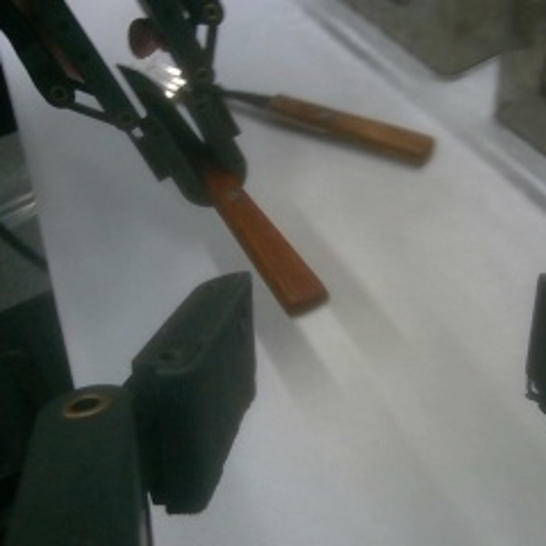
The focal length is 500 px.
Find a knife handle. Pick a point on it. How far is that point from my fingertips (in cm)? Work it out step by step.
Where the fingertips would meet: at (386, 302), depth ≈ 11.2 cm
Knife handle: at (299, 290), depth ≈ 17.2 cm
Ahead = object depth - fingertip depth = 17.2 - 11.2 = 6.0 cm
Right of the fingertips ≈ -2.6 cm
Down from the fingertips ≈ -0.1 cm
Total distance = sqrt(ahead^2 + right^2 + down^2) = sqrt(6.0^2 + (-2.6)^2 + (-0.1)^2) = 6.5 cm
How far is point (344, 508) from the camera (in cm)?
16.9
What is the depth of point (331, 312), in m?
0.212
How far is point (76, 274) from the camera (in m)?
0.244
